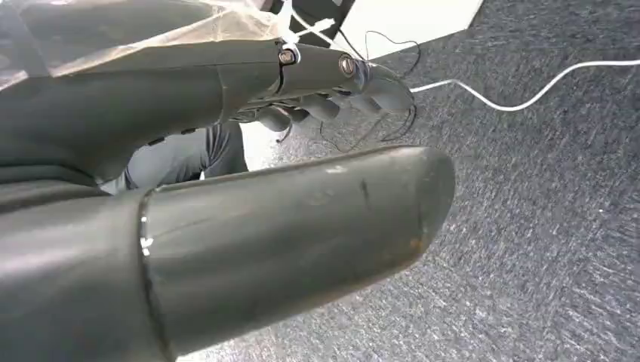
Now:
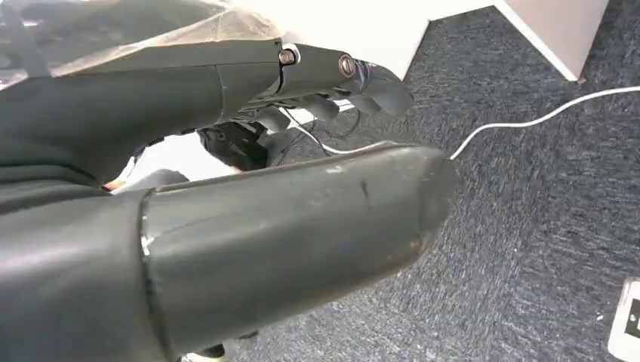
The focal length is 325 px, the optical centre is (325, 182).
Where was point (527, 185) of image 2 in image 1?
[629, 136]
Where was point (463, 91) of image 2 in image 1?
[554, 24]
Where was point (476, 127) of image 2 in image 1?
[566, 67]
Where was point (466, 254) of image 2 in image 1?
[536, 211]
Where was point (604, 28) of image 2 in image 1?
out of view
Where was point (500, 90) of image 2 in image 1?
[607, 20]
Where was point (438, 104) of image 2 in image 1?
[518, 40]
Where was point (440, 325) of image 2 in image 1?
[495, 284]
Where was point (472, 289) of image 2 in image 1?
[539, 250]
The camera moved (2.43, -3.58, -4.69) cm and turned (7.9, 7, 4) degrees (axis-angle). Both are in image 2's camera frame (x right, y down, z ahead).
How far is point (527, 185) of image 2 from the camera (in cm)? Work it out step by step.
Match in image 1: (629, 136)
Lens distortion: small
Corrected for the turn = (629, 136) rotated by (-7.9, -7, -4) degrees = (557, 166)
Shift in x = 557 - 527 = 30 px
Pixels from centre = 557 - 325 = 232 px
Depth = (focal length · move right - pixels from centre · move ahead) / shift = (325 · 2.43 - 232 · (-4.69)) / 30 = (789.75 - (-1088.08)) / 30 = 1877.83 / 30 = 62.6 cm
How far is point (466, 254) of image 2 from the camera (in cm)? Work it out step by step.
Match in image 1: (536, 211)
Lens distortion: small
Corrected for the turn = (536, 211) rotated by (-7.9, -7, -4) degrees = (490, 241)
Shift in x = 490 - 466 = 24 px
Pixels from centre = 490 - 325 = 165 px
Depth = (focal length · move right - pixels from centre · move ahead) / shift = (325 · 2.43 - 165 · (-4.69)) / 24 = (789.75 - (-773.85)) / 24 = 1563.6 / 24 = 65.1 cm
